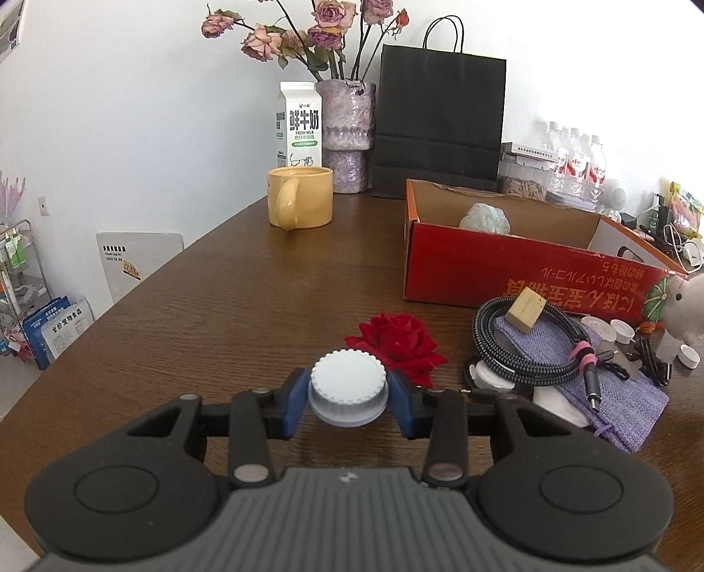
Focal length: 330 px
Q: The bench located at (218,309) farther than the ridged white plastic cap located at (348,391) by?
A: 13.2 centimetres.
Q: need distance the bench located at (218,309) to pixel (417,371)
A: 17.3 centimetres.
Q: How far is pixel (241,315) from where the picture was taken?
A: 25.9 centimetres.
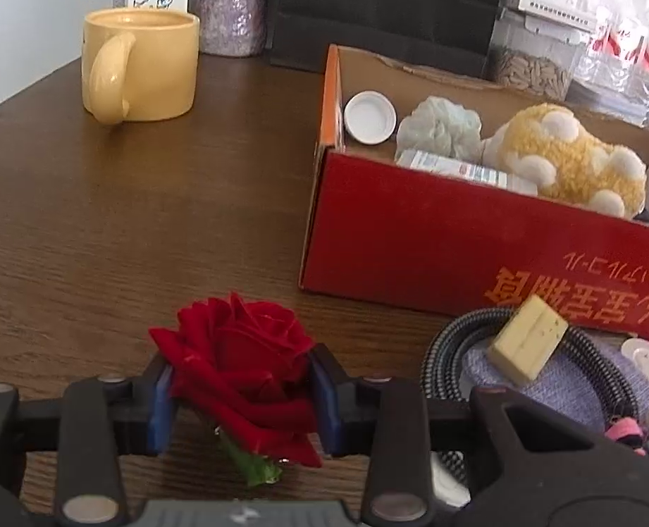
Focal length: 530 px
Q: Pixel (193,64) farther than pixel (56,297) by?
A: 18.2 centimetres.
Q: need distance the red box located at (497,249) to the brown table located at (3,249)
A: 23.2 centimetres.
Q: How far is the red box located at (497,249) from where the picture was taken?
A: 22.2 centimetres.
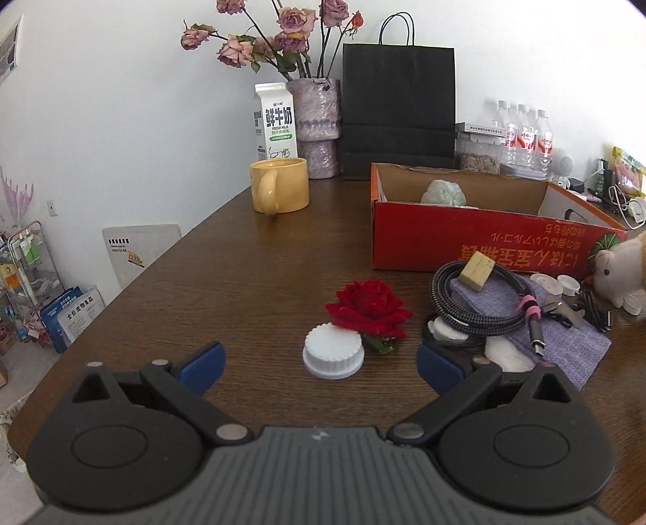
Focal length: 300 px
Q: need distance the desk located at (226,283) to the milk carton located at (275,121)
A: 43.0 centimetres.
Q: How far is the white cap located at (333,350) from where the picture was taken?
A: 18.3 centimetres.
